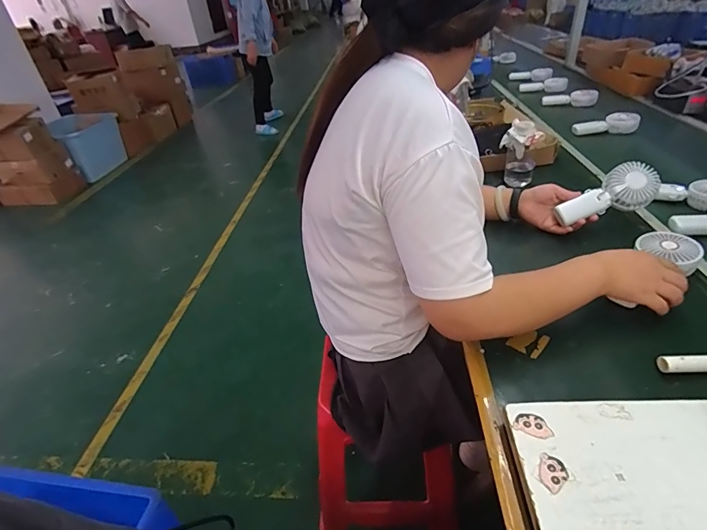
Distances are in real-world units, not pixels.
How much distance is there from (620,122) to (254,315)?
166.7 cm

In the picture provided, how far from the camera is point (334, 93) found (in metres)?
0.57

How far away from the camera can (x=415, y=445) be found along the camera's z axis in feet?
2.54

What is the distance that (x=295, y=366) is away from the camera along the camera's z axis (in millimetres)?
1615

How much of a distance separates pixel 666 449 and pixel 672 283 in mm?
251

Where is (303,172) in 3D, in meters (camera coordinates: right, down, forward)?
(-0.084, -0.155, 0.666)

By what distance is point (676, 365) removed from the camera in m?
0.50

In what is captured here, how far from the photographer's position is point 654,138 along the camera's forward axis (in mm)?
1695

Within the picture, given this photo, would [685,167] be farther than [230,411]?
Yes

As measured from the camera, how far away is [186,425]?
145.5cm

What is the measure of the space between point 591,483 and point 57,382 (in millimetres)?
2017

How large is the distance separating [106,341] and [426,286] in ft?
6.13

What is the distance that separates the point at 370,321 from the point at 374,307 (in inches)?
1.02

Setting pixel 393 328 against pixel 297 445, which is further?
pixel 297 445

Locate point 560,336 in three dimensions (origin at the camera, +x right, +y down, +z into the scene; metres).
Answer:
(0.307, 0.107, 0.585)

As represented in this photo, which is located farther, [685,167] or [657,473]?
[685,167]

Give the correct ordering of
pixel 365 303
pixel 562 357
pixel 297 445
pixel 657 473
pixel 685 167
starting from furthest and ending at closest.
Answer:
pixel 685 167 > pixel 297 445 > pixel 365 303 > pixel 562 357 > pixel 657 473

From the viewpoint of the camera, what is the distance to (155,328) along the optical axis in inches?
73.62

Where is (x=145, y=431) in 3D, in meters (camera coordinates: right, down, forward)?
(-0.755, 0.606, 1.437)

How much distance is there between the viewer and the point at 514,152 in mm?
1017

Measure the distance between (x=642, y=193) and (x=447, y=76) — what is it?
1.460ft

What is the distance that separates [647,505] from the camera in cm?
36.7

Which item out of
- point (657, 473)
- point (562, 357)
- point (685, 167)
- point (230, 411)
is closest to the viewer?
point (657, 473)
